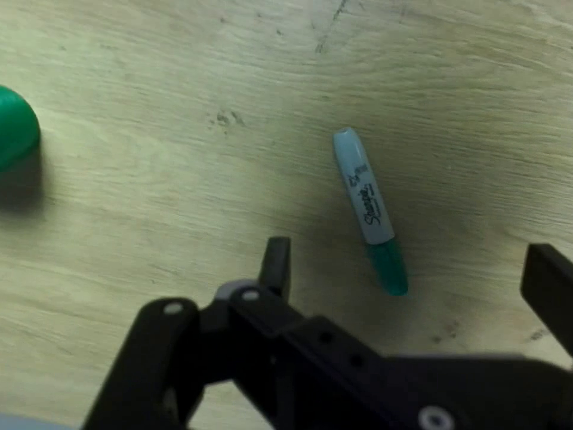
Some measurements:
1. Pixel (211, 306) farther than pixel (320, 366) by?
3.5 cm
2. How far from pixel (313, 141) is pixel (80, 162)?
16.8 cm
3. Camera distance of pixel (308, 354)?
8.7 cm
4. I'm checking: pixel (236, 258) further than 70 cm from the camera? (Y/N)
N
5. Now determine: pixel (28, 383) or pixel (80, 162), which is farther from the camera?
pixel (28, 383)
